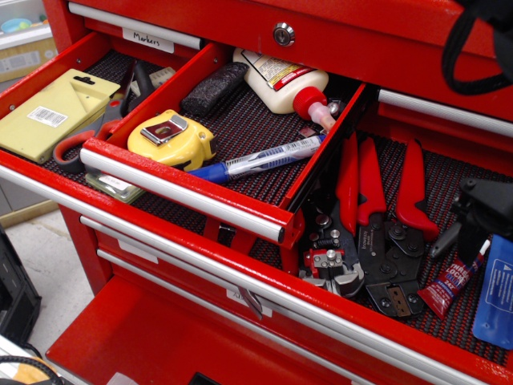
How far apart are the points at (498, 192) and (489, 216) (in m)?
0.019
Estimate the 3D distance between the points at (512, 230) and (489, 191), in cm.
2.9
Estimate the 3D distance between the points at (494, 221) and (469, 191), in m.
0.028
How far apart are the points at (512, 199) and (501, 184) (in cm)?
1.2
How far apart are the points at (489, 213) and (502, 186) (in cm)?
2.0
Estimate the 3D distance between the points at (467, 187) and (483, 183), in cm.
1.1
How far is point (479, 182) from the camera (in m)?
0.308
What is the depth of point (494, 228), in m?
0.314
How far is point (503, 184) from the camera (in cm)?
30.6
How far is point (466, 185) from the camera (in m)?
0.308
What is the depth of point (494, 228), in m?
0.315
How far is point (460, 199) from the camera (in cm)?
31.8
